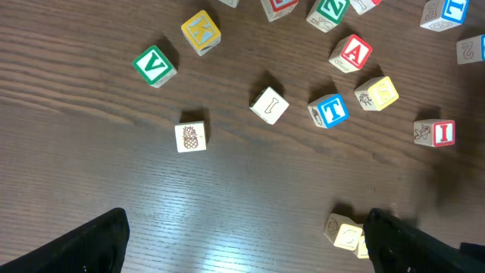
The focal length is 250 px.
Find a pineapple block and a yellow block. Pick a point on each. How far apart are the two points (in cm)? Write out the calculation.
Pineapple block: at (191, 130), depth: about 26.1 cm
Yellow block: at (384, 95), depth: about 28.2 cm
Gap across the image: about 22.1 cm
Depth gap = 28.2 - 26.1 = 2.1 cm
Straight-line distance = sqrt(gap across the image^2 + depth gap^2) = sqrt(22.1^2 + 2.1^2) = 22.2 cm
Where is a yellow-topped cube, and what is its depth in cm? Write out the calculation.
Pixel: (201, 31)
Edge pixels: (189, 42), (214, 23)
Size in pixels = sqrt((214 - 189)^2 + (42 - 23)^2) = 31 px
Physical size: about 3.1 cm
Depth = focal length * physical size / size in pixels = 250 * 3.1 / 31 = 25.0 cm
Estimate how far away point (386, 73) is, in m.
0.311
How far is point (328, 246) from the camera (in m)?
0.332
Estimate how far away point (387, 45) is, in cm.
30.6
